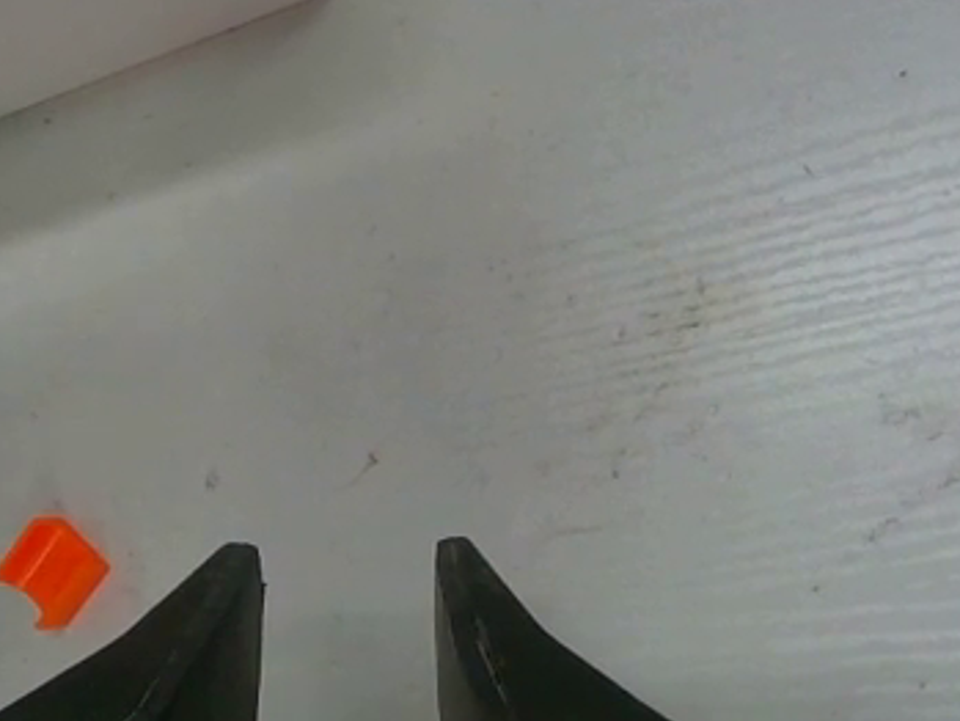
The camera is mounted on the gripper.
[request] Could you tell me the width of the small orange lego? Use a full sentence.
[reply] From the image, the width of the small orange lego is estimated at 1.8 cm.
